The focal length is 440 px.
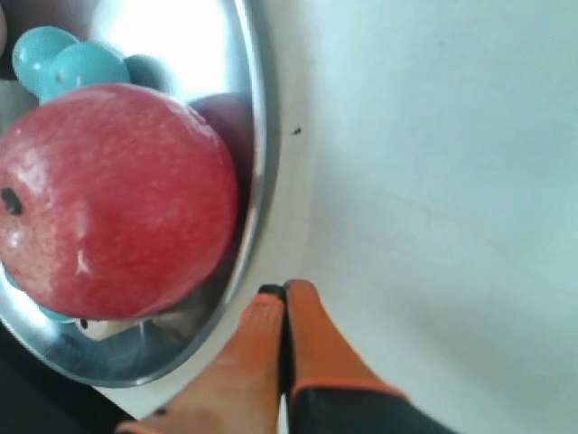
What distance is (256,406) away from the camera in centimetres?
6.4

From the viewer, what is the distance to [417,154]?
0.133 m

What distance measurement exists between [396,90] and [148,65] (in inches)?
4.13

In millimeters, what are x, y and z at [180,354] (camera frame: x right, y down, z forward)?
(-45, 65, 186)

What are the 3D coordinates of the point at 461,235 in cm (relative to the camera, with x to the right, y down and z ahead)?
(5.1, 1.1, 13.1)

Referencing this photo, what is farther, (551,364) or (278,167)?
(278,167)

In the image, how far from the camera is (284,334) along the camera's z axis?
0.093 meters

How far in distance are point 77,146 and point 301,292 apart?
0.234 feet

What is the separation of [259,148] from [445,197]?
0.060 metres

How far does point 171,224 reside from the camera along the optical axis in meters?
0.127

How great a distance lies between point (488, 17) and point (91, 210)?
11.6 cm

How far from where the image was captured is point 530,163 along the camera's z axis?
118 millimetres

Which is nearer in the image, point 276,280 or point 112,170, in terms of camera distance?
point 112,170

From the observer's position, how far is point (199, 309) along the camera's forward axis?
7.18 inches

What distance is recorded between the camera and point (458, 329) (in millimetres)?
136

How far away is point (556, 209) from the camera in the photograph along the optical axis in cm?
11.7

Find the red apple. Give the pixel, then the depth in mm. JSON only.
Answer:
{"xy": [113, 193], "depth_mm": 119}
